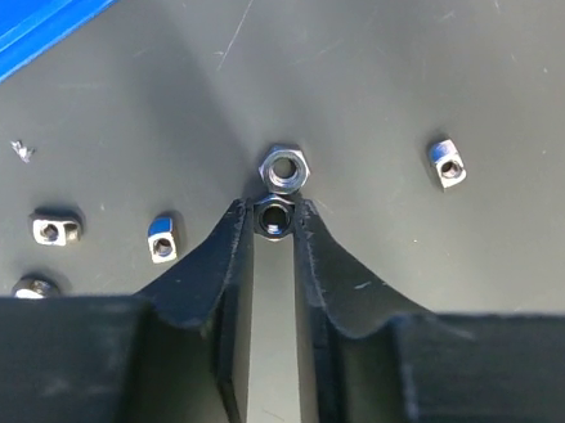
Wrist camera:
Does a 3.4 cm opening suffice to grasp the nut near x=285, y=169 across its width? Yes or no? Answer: Yes.
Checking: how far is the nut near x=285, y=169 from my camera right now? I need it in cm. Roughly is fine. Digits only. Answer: 15
